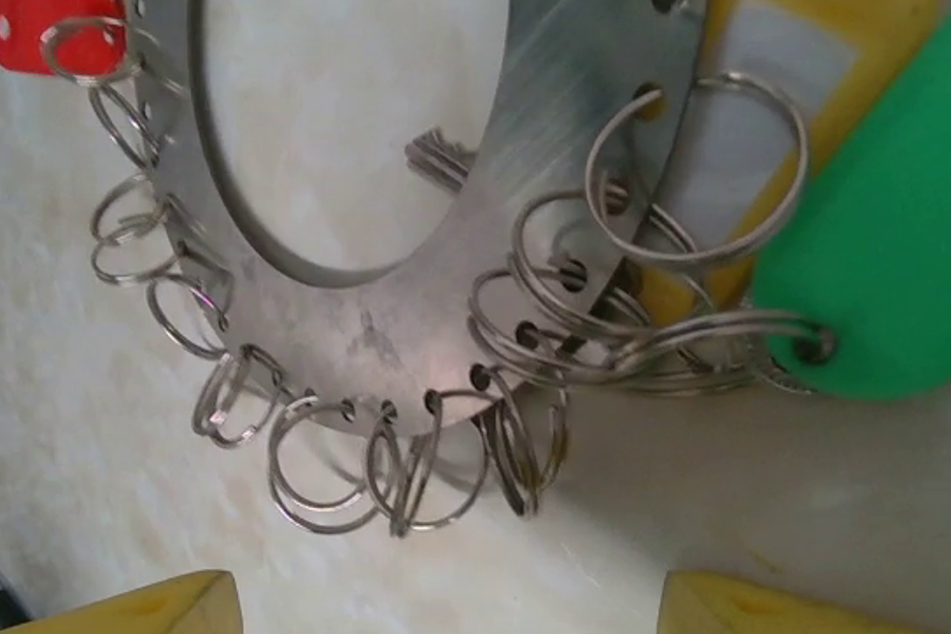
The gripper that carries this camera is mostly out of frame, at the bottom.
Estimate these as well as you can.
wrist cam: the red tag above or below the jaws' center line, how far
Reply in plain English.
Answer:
In the gripper's frame, the red tag sits relative to its pointing line, up or down, at 0.073 m up.
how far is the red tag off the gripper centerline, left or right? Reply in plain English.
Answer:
With respect to the gripper tips, the lateral displacement of the red tag is 0.107 m left.
